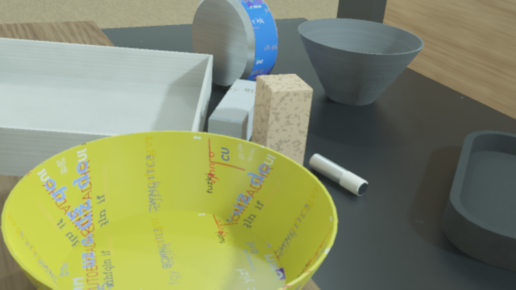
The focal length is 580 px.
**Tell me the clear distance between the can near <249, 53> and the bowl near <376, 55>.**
18mm

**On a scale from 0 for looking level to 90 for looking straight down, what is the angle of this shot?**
26°

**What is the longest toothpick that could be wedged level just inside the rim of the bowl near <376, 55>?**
106mm

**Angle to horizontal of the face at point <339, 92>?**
58°

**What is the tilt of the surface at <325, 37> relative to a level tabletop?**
61°

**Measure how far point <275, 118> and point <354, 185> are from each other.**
66mm

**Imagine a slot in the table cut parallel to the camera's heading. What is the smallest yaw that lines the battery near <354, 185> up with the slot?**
42°

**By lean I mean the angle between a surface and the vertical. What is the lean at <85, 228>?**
26°

